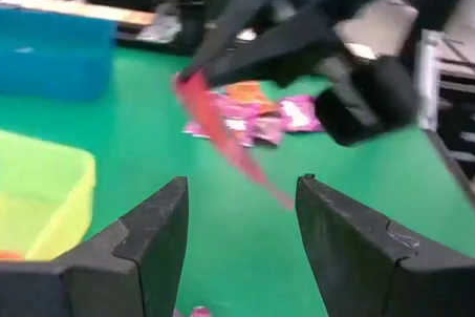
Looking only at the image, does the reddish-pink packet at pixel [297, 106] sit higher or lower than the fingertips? higher
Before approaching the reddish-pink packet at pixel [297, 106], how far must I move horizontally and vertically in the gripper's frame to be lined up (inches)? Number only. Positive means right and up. (4, -3)
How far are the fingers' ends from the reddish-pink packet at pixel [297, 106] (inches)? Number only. 15
